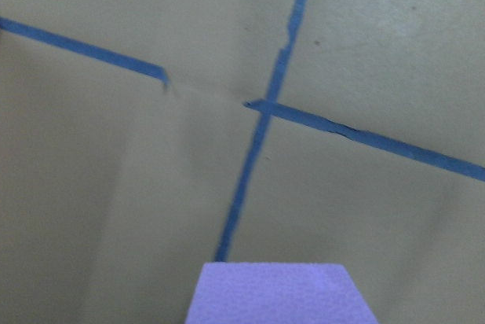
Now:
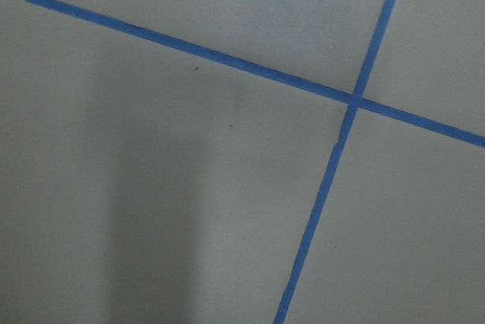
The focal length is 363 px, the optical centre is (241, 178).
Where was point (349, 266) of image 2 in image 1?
out of view
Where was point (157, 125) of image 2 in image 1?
out of view
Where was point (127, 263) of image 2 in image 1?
out of view
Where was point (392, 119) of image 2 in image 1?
out of view
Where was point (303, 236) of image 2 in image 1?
out of view
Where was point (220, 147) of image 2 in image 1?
out of view
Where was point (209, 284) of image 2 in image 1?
out of view
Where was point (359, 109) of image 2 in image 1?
out of view
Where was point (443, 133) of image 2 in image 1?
out of view
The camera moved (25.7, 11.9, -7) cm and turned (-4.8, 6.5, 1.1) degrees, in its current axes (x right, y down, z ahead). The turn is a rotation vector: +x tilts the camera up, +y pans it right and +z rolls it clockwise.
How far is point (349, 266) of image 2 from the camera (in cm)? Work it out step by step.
Match in image 1: out of view, so can't triangulate
Depth ~ 37.3 cm
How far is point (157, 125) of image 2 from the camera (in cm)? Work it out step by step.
Match in image 1: out of view, so can't triangulate
Depth ~ 36.1 cm
